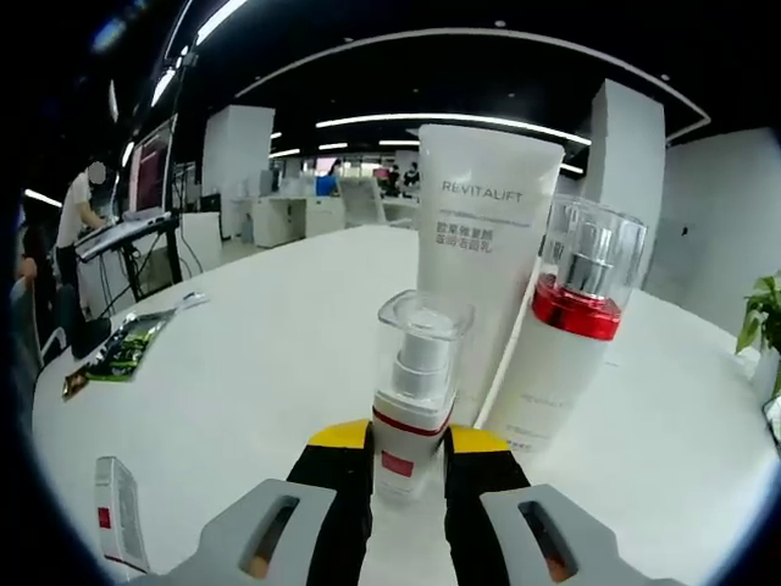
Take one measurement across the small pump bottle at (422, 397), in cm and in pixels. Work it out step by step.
Physical size ≈ 2.8 cm
Edge pixels: (377, 387), (452, 405)
Size in the image = √((452 − 377)² + (405 − 387)²) = 77 px
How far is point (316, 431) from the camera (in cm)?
16.4
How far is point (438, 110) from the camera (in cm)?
360.4
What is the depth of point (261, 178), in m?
2.902
